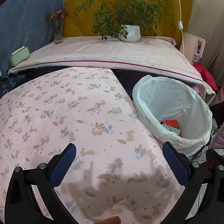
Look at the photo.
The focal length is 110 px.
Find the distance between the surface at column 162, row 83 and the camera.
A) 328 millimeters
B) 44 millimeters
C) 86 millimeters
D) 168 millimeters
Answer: A) 328 millimeters
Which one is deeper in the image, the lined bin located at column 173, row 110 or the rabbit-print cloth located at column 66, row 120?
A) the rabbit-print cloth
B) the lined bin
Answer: B) the lined bin
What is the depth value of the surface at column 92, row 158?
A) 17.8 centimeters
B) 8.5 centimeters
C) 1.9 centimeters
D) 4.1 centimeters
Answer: A) 17.8 centimeters
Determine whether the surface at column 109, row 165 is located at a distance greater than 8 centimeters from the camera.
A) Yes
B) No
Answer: A) Yes
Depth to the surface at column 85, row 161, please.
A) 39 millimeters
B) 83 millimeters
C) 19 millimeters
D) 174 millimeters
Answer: D) 174 millimeters
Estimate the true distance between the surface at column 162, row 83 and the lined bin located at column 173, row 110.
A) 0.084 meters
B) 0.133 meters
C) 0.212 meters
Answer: B) 0.133 meters
